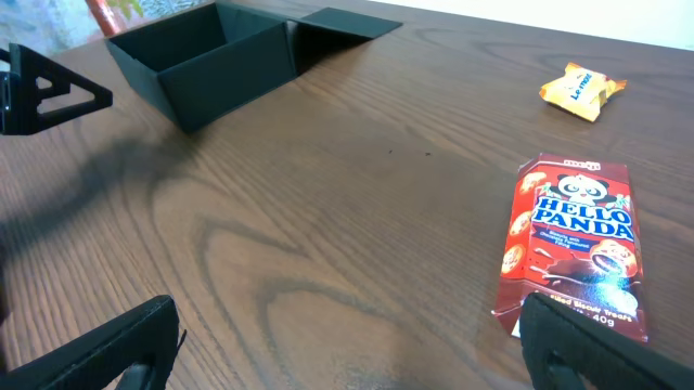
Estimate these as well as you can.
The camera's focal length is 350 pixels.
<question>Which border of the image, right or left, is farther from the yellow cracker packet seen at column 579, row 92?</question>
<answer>Left.</answer>
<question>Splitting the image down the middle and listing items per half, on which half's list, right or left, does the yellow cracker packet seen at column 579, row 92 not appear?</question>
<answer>Left.</answer>
